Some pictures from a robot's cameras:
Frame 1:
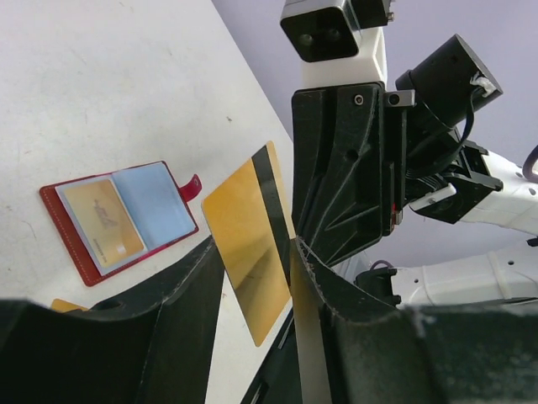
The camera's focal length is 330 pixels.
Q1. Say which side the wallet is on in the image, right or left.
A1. Left.

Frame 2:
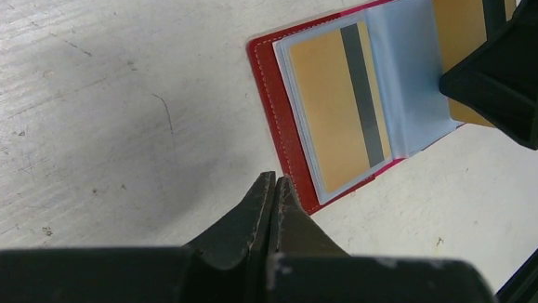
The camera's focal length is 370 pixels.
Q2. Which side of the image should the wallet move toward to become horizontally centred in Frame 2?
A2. Left.

